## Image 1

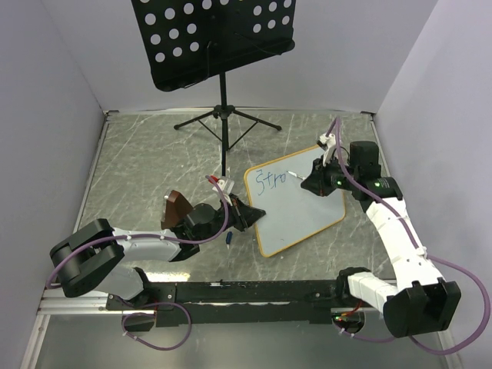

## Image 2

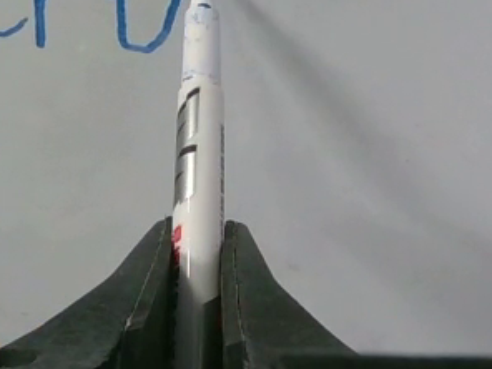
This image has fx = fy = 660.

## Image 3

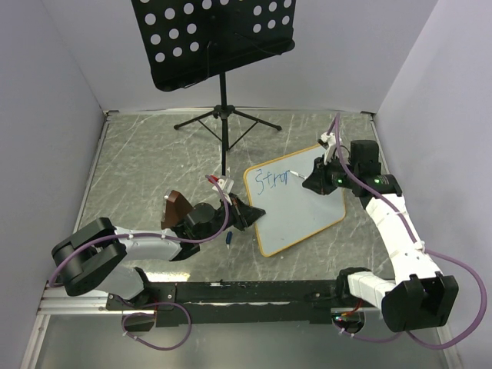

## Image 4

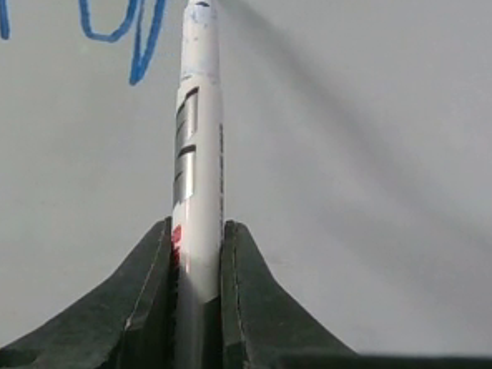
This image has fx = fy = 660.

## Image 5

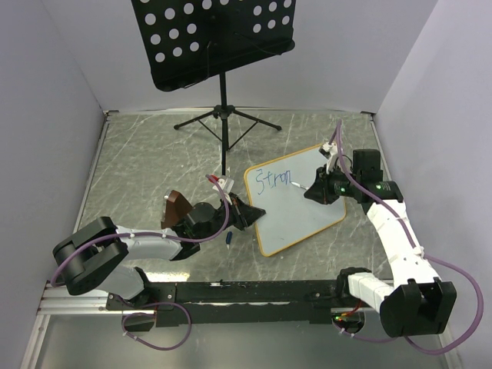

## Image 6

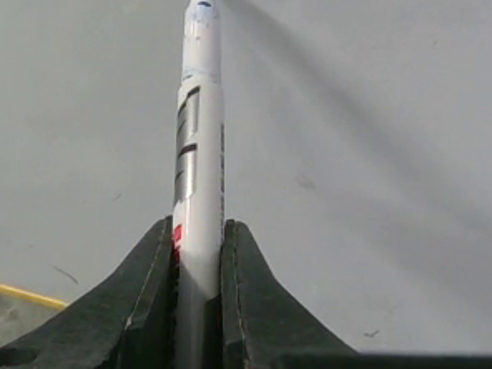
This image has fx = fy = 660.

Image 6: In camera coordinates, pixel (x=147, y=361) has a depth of 9.3 cm.
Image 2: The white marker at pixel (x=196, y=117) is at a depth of 13.1 cm.
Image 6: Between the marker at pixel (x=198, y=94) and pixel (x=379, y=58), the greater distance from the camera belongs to pixel (x=379, y=58).
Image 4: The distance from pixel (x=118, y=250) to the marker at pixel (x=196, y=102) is 11.8 cm.
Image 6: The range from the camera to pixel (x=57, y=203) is 24.3 cm.
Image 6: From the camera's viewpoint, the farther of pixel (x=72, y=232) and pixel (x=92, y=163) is pixel (x=72, y=232).
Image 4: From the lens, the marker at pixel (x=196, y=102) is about 13.3 cm away.
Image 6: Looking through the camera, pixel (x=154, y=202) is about 22.4 cm away.
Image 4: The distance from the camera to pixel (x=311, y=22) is 15.5 cm.
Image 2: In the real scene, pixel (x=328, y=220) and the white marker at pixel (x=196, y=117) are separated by 8.7 cm, point to point.
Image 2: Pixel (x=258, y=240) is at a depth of 22.1 cm.
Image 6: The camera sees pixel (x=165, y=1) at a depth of 16.0 cm.
